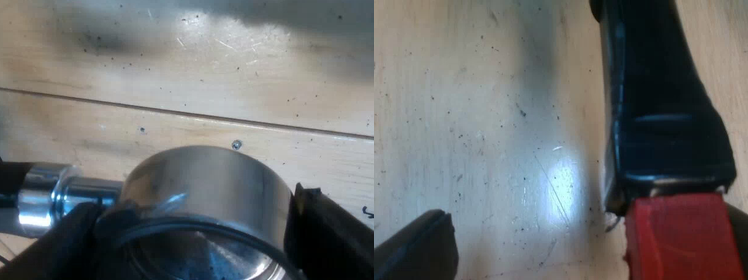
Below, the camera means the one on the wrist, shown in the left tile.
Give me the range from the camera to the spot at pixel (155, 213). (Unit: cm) 8.9 centimeters.
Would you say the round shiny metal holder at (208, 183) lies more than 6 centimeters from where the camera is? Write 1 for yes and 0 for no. 1
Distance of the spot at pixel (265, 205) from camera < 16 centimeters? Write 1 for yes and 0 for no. 1
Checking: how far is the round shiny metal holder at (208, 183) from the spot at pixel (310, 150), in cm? 13.2 centimeters.
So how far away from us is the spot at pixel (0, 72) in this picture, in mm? 295 millimeters.
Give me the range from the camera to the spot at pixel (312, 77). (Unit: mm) 189 millimeters.
